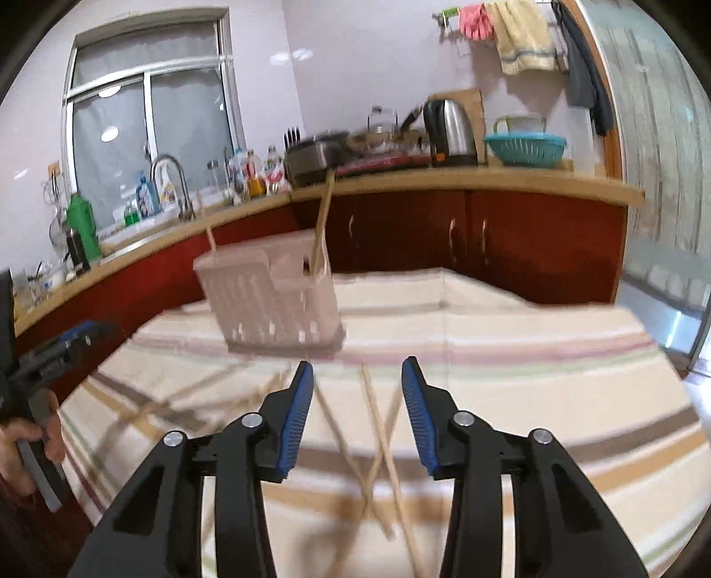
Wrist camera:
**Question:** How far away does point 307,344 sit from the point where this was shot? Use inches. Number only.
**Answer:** 13.2

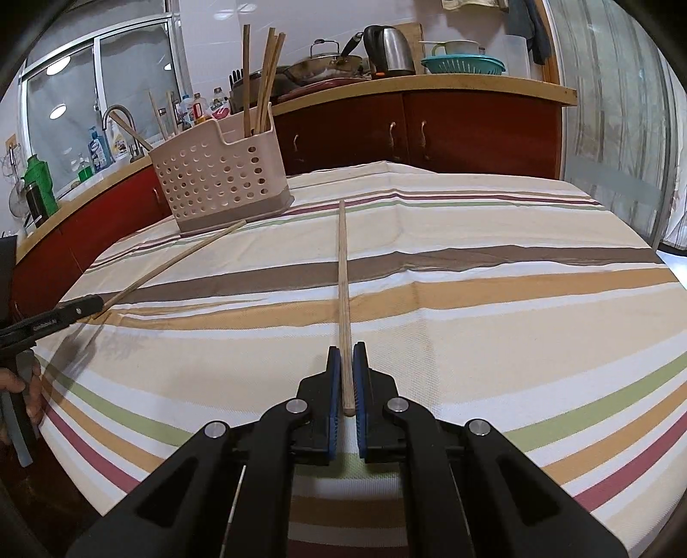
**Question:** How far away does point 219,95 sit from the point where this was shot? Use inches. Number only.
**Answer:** 39.0

